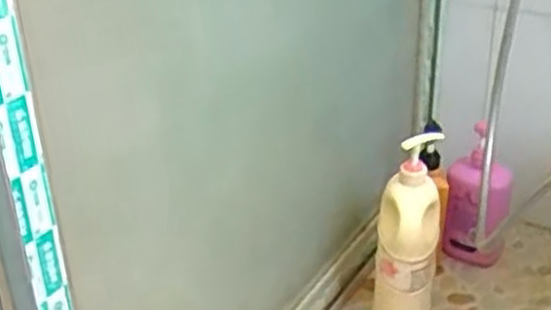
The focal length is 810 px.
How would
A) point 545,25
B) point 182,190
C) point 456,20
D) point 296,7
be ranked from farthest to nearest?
point 456,20 > point 545,25 > point 296,7 > point 182,190

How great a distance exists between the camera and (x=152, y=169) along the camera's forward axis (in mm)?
815

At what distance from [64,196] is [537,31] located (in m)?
0.816

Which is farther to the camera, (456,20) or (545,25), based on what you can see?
(456,20)

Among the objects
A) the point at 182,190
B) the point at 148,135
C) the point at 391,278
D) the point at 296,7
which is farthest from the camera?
the point at 391,278

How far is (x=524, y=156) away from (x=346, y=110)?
308 millimetres

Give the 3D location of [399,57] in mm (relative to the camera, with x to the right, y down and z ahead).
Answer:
(196, -155, 1282)

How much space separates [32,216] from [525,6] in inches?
33.38

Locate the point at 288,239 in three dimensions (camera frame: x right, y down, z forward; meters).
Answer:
(0.019, 0.118, 1.121)

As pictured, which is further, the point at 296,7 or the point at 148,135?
the point at 296,7

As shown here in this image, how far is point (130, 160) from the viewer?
0.768 m

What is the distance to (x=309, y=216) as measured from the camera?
1.177m

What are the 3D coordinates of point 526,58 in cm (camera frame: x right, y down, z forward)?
(38.7, -14.9, 124.6)

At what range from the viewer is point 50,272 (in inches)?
26.02

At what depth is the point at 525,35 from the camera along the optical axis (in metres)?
1.233

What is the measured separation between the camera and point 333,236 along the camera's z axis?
1.243m

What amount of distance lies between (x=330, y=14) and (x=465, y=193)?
1.382 ft

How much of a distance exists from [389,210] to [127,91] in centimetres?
50.3

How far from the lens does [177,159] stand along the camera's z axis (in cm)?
85.2

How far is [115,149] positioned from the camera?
737 millimetres

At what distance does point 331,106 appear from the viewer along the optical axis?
3.835ft

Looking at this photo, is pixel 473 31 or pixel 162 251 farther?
pixel 473 31

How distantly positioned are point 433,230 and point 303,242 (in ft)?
0.611
